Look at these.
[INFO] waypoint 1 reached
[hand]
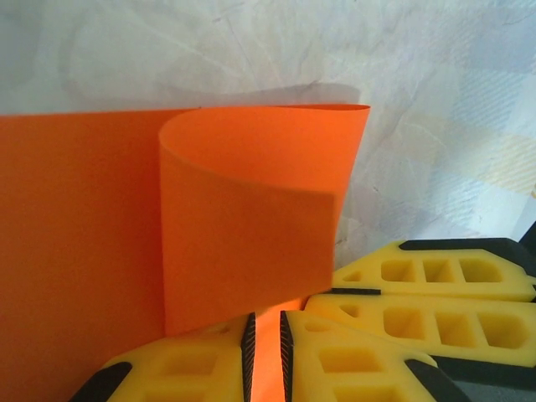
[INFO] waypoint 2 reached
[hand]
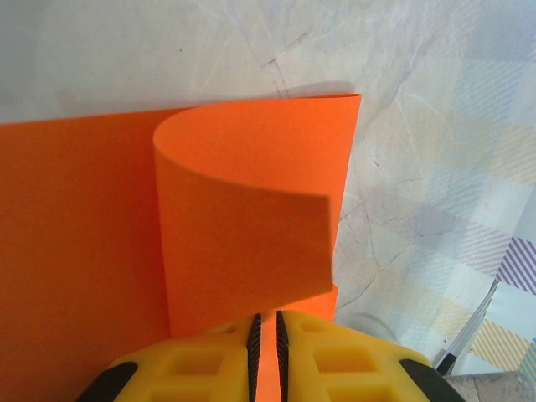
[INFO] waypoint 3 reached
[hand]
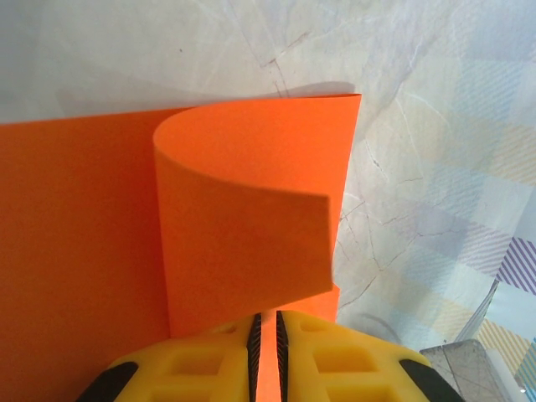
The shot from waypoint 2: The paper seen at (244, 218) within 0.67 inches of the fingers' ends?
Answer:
no
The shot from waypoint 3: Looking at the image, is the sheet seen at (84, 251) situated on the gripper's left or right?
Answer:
left
